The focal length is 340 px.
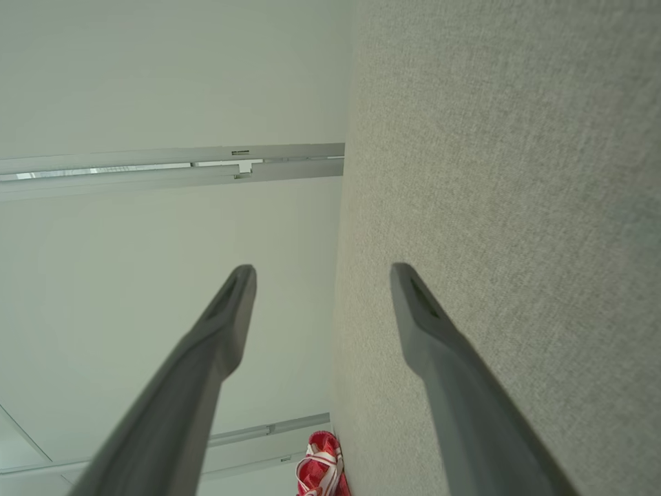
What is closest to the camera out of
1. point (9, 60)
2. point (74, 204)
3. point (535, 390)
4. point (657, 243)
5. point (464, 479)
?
point (464, 479)

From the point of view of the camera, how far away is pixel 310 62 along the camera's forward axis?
57.4 cm

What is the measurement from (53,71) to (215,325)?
636mm

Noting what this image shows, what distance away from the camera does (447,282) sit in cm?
20.9

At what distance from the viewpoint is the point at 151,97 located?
538mm

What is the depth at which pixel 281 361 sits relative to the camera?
958 millimetres

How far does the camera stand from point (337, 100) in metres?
0.623

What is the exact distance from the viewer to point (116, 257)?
2.198 ft

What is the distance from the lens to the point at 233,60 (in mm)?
540

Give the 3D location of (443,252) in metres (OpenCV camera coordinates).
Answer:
(0.068, 0.003, 0.209)

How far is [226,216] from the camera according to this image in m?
0.678

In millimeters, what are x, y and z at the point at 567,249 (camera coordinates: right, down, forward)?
(91, 1, 134)

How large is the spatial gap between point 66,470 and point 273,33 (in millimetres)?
1420

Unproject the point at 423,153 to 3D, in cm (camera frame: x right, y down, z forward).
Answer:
(5.9, -5.9, 21.8)

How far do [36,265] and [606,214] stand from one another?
33.98 inches

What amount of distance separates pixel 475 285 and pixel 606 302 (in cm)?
6.7

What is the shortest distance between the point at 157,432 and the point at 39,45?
66.0 centimetres

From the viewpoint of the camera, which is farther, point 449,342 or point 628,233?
point 628,233

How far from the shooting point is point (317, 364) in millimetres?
1005

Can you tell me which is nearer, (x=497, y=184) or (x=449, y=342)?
(x=449, y=342)

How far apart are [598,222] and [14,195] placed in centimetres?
78.4

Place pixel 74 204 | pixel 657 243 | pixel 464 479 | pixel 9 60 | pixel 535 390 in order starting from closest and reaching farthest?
pixel 464 479 → pixel 657 243 → pixel 535 390 → pixel 9 60 → pixel 74 204

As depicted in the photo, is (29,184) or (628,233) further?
(29,184)
